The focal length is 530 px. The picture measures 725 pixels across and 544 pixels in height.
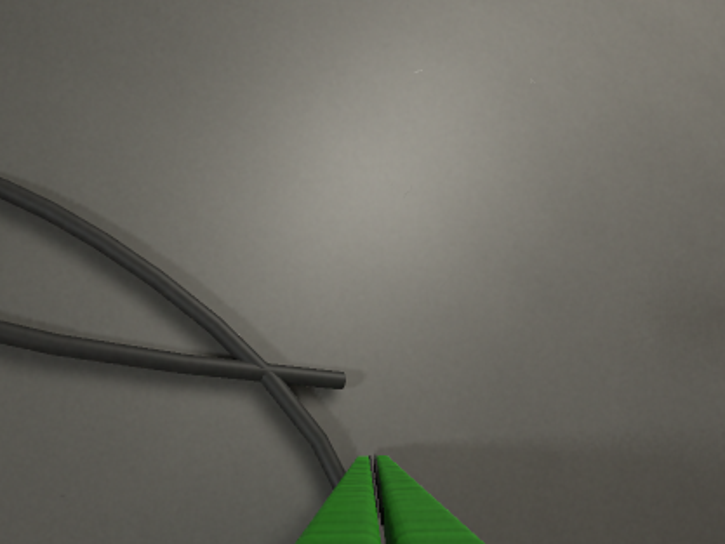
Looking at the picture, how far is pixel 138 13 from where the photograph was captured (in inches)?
7.40

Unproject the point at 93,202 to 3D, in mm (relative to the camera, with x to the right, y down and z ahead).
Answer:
(-79, -20, 152)

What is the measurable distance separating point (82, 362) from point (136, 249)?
0.036 m

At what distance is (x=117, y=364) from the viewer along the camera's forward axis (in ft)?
0.440

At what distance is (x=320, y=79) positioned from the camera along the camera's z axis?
0.717ft

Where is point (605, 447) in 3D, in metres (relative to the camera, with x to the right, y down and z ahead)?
(0.093, 0.068, 0.209)

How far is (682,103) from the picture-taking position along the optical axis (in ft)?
1.225

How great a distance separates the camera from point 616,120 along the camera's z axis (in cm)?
32.1

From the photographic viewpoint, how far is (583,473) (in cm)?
19.8

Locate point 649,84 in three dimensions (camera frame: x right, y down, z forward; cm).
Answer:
(18.5, -12.1, 36.2)

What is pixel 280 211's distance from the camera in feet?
0.598

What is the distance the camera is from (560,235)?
25.1 cm

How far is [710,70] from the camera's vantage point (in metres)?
0.421
